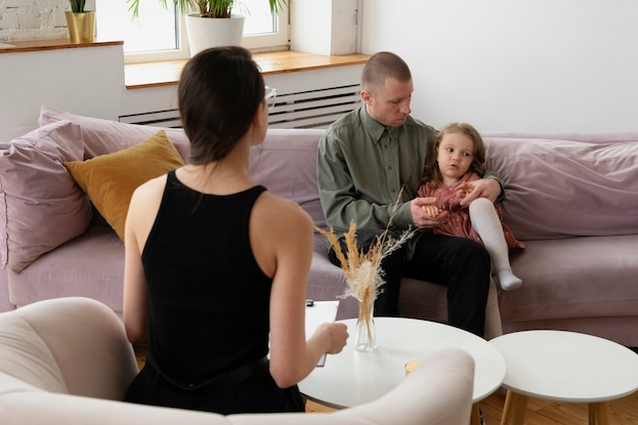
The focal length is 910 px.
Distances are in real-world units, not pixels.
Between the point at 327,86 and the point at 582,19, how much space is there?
56.7 inches

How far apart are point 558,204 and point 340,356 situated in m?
1.50

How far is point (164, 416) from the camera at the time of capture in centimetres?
123

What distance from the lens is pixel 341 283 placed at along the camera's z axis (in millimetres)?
3064

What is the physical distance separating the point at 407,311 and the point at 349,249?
3.08 ft

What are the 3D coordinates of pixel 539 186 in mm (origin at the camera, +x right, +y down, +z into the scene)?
(841, -98, 3489)

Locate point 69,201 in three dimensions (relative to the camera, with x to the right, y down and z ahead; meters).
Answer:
(-0.88, -0.04, 3.21)

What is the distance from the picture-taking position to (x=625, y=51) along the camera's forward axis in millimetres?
4274

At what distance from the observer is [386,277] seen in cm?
303

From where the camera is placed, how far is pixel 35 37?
412 cm

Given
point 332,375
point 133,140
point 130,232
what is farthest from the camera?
point 133,140

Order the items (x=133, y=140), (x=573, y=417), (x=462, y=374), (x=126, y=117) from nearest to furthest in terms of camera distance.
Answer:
(x=462, y=374), (x=573, y=417), (x=133, y=140), (x=126, y=117)

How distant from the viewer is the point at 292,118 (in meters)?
5.01

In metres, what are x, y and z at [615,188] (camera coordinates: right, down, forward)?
(1.14, -0.09, 3.51)

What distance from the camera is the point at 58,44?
3.98 m

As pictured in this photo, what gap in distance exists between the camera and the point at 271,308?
1670 mm

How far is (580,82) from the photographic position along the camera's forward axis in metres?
4.47

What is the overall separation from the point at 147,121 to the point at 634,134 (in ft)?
7.39

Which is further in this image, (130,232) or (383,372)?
(383,372)

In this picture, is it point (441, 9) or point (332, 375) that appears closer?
point (332, 375)

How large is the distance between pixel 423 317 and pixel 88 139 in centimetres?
143

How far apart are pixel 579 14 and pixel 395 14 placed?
1.17 m
